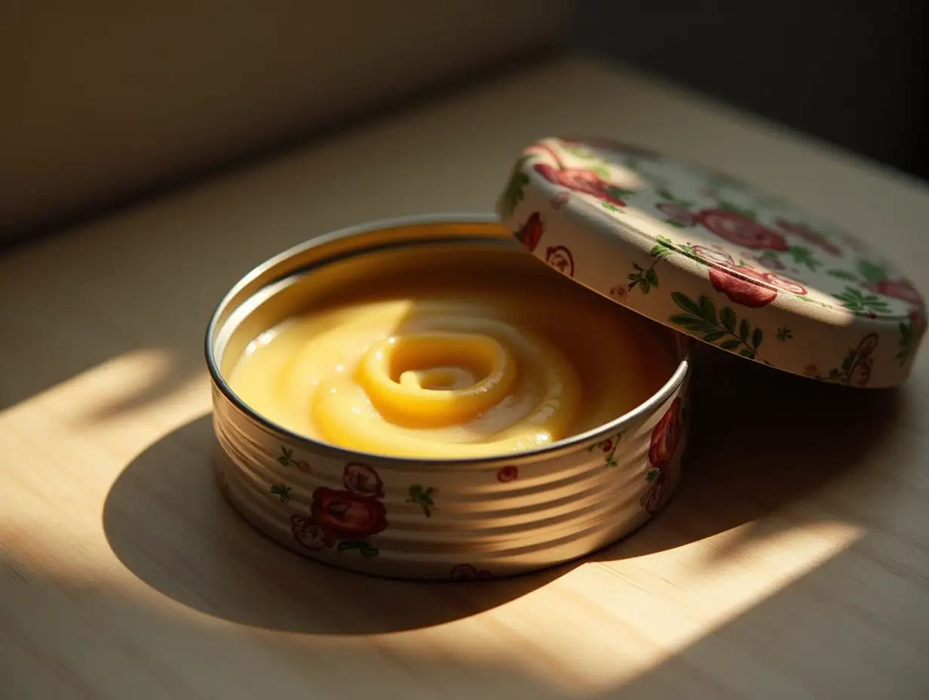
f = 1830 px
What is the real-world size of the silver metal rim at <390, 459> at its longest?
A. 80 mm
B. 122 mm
A.
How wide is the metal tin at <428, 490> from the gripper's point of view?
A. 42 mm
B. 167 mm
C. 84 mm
C.
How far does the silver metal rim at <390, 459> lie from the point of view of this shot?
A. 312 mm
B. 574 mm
A.
